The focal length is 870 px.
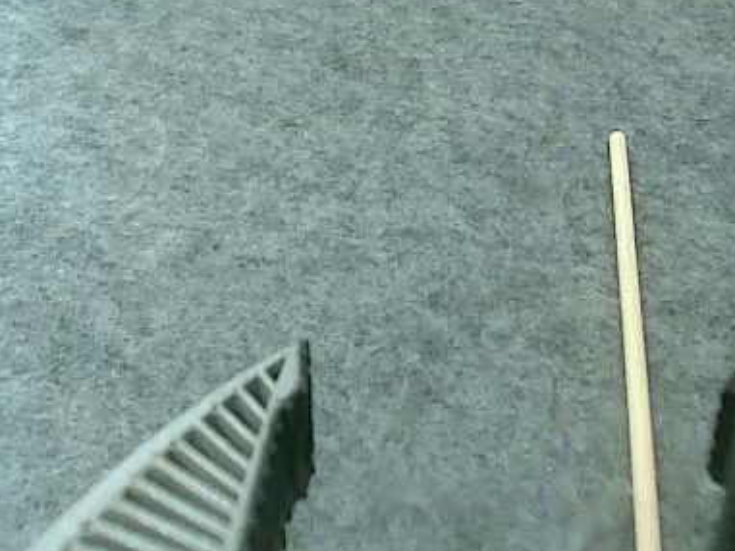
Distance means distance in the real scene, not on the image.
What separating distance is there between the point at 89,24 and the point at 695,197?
220mm

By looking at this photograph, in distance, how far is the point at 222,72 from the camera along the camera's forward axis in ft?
0.994

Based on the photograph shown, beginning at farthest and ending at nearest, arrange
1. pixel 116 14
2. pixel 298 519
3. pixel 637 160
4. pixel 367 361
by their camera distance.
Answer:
1. pixel 116 14
2. pixel 637 160
3. pixel 367 361
4. pixel 298 519

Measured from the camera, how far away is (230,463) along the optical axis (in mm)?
100

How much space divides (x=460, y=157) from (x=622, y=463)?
0.113 meters

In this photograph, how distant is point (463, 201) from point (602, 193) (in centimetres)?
4.7

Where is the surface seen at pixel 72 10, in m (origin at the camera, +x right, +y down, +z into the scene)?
(-0.108, -0.097, 0.316)

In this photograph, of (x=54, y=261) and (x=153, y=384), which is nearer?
(x=153, y=384)

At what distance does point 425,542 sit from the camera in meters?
0.204

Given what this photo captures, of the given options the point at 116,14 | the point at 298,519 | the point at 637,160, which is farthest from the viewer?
the point at 116,14

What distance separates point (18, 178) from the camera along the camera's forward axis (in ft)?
0.863

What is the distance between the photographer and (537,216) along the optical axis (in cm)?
27.2

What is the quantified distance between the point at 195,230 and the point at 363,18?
4.84 inches

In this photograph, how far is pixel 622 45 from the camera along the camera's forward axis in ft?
1.094

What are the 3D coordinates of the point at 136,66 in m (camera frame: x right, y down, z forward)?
(-0.080, -0.073, 0.300)

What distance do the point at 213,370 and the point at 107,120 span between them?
0.338 ft

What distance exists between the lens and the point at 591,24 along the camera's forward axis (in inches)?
13.42

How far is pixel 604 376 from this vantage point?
236 millimetres

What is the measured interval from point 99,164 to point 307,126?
68 mm

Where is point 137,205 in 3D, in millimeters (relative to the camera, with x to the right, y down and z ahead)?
(-69, -21, 261)

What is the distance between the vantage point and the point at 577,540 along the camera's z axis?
0.681 feet

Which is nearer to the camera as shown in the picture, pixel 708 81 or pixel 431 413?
pixel 431 413

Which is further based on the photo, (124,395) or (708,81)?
(708,81)
